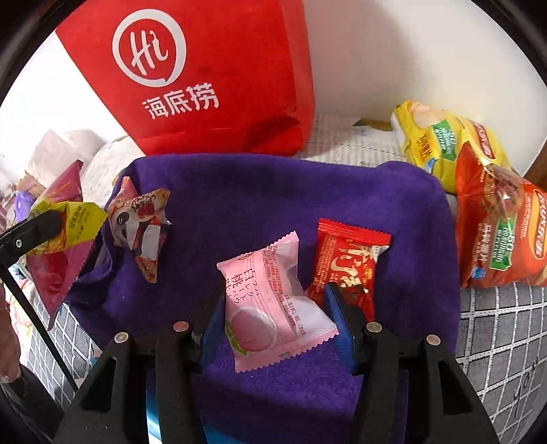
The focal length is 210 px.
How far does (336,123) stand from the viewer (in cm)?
23.4

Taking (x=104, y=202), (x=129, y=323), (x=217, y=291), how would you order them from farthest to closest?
(x=104, y=202) → (x=129, y=323) → (x=217, y=291)

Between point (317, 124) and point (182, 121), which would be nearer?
point (182, 121)

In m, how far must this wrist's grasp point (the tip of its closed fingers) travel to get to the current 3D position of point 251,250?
0.050

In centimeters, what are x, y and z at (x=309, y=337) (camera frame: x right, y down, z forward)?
(1.4, 4.8, 8.6)

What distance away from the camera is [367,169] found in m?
0.151

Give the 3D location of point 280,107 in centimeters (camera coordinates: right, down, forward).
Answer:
(0.2, -10.1, 15.0)

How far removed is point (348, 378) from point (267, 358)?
0.250 feet

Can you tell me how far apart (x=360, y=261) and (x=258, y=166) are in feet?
0.365

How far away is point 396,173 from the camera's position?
144mm

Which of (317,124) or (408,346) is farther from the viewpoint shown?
(317,124)

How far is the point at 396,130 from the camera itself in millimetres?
197

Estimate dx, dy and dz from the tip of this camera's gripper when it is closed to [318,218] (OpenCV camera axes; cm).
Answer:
(3.1, -4.7, 3.5)

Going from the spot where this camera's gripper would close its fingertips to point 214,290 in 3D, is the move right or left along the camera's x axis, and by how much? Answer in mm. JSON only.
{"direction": "left", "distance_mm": 33}

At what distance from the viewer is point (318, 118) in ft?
0.799

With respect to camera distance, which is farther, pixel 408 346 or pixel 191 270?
pixel 191 270

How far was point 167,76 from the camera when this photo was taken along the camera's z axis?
0.123 metres

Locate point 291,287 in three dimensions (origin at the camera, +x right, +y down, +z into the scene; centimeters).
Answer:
(0.7, 2.7, 10.1)

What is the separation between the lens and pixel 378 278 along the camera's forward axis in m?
0.139

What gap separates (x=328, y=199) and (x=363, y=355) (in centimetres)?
12.2

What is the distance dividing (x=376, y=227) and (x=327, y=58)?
20.7cm

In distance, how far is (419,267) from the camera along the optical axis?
119 millimetres

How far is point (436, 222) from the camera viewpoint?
11.9 centimetres

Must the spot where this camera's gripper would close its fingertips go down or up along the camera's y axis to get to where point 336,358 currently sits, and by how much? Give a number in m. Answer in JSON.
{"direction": "down", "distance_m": 0.052}

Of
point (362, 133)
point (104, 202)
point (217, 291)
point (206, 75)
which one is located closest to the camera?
point (217, 291)

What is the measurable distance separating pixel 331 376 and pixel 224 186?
0.599 ft

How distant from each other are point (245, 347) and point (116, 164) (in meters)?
0.395
